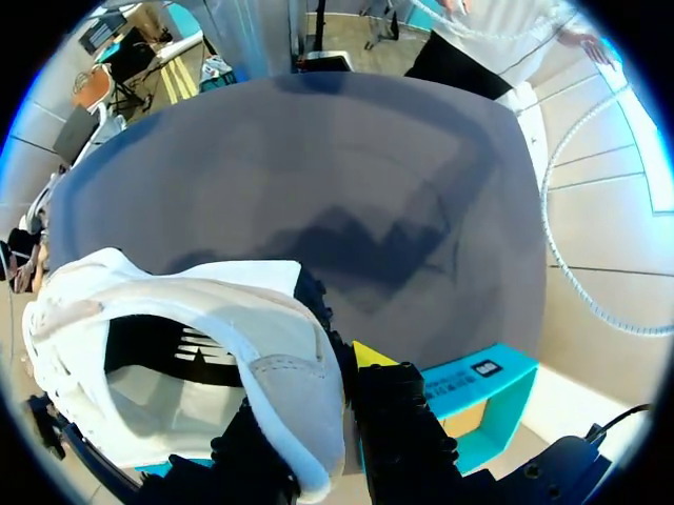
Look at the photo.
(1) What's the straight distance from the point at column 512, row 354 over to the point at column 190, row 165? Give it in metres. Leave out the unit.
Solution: 0.767
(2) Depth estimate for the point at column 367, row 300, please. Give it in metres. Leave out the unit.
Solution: 0.371
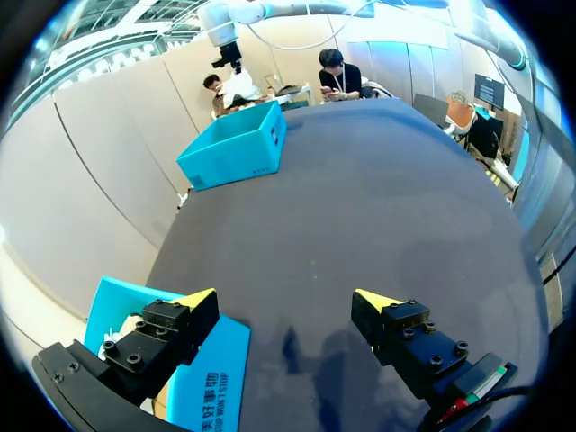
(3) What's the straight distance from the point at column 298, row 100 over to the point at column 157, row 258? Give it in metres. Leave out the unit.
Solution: 2.354
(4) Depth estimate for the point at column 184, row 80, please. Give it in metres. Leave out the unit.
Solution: 1.675
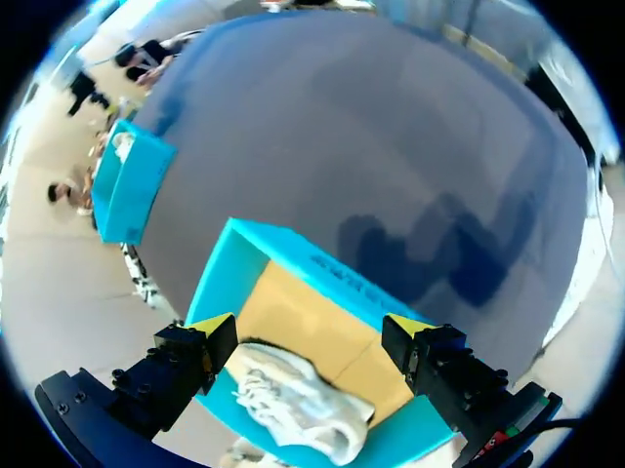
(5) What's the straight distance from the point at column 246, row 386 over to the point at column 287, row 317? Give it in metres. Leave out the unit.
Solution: 0.138
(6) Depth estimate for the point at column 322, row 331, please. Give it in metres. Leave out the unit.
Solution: 0.305
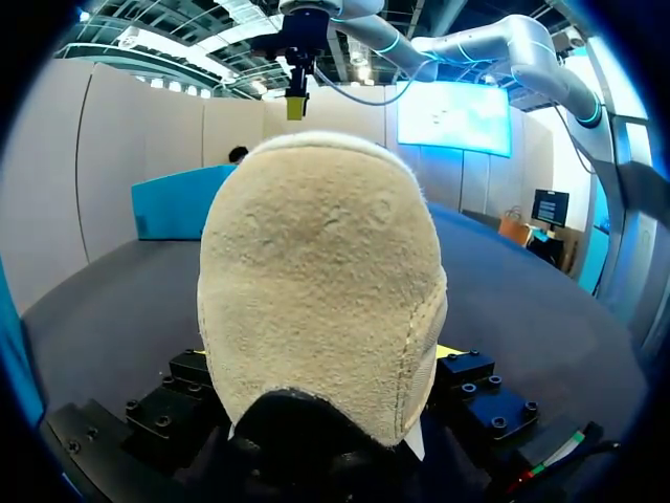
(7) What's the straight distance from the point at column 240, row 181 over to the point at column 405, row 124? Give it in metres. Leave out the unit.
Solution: 2.136
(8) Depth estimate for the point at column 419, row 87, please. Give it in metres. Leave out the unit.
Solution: 1.461
